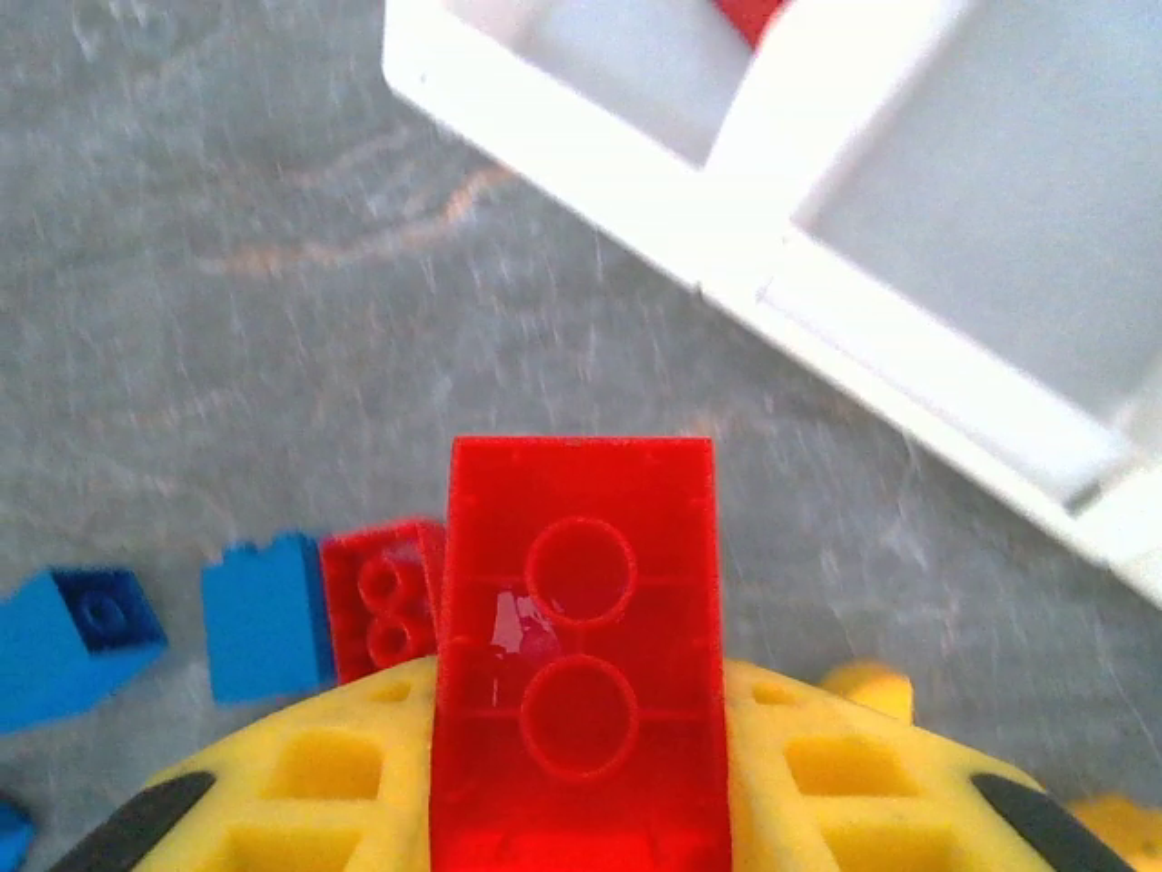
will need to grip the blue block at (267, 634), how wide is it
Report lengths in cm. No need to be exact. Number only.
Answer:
3
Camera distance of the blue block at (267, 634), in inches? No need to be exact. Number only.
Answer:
8
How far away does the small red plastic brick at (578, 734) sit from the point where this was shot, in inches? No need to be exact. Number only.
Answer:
3
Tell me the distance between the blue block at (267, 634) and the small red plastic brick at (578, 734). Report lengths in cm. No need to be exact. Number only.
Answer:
15
